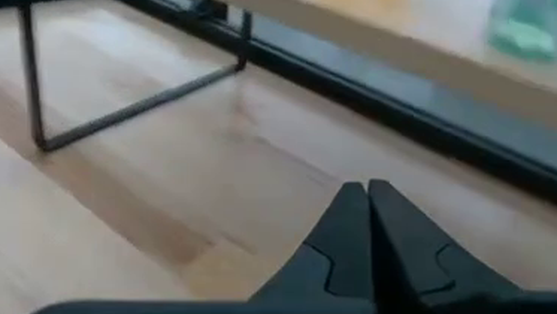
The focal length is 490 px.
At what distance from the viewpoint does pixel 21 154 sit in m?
0.31

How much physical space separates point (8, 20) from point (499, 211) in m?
0.47

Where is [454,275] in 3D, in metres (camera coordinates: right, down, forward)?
(0.023, 0.016, 0.063)

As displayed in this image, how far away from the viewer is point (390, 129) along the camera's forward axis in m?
0.41

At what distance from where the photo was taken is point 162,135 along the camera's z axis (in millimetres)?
349

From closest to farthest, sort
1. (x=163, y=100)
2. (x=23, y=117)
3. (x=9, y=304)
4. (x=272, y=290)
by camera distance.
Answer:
(x=272, y=290) → (x=9, y=304) → (x=23, y=117) → (x=163, y=100)

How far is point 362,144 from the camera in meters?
0.38

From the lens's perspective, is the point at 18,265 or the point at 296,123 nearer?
the point at 18,265

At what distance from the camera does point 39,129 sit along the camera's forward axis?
30.6 centimetres

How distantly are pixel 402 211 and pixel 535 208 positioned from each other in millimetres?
302

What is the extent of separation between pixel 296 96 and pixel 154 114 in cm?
12.7

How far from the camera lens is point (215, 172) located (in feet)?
1.05

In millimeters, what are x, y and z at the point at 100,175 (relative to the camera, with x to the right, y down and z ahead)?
(-107, 11, 302)

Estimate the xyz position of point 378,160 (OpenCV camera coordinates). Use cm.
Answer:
(7.6, 0.3, 36.2)

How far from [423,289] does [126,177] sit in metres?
0.27

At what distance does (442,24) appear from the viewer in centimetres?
16.8

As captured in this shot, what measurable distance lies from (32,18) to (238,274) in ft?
0.58

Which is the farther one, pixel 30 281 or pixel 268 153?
pixel 268 153

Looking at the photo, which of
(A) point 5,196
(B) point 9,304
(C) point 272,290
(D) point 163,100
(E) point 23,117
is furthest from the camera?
(D) point 163,100

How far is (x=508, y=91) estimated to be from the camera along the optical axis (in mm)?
138

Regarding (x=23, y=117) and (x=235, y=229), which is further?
(x=23, y=117)

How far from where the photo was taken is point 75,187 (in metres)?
0.29

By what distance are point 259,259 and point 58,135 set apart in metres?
0.16
